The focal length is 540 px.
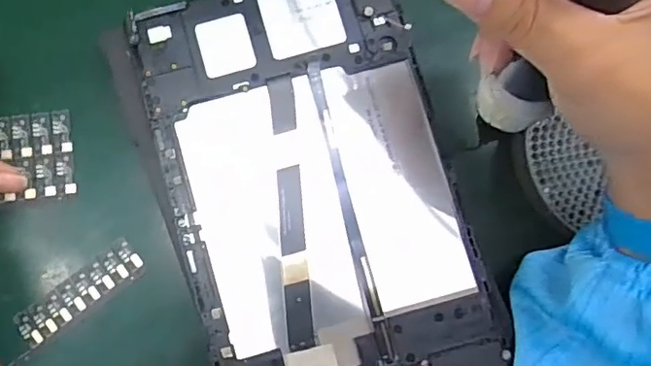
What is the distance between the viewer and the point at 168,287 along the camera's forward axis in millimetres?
298

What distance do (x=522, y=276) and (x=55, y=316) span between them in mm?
257

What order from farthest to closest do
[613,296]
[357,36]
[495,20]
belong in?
[357,36]
[613,296]
[495,20]

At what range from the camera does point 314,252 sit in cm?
28.8

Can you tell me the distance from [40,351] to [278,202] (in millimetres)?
161

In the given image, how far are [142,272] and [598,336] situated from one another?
0.227 m

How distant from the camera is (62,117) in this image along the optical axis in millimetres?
303

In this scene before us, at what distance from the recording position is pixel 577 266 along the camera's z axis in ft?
0.880

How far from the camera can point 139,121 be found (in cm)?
28.5

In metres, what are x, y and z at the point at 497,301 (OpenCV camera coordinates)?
(0.088, 0.062, 0.297)

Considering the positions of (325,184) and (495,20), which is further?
(325,184)

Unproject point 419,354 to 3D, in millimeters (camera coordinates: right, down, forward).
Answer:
(47, 88, 286)

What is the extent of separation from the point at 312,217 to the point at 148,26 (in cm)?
13.9

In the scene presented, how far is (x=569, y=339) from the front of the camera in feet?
0.919

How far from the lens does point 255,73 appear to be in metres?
0.294

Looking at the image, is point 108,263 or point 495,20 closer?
point 495,20

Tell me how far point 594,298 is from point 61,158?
0.282 meters

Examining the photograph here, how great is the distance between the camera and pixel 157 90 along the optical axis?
0.286 metres

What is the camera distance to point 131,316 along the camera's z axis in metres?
0.295

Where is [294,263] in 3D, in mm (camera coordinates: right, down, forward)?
(-17, 43, 288)

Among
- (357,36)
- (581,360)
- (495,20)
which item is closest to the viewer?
(495,20)

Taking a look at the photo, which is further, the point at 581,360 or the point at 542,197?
the point at 542,197

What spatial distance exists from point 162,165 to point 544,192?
0.212 meters
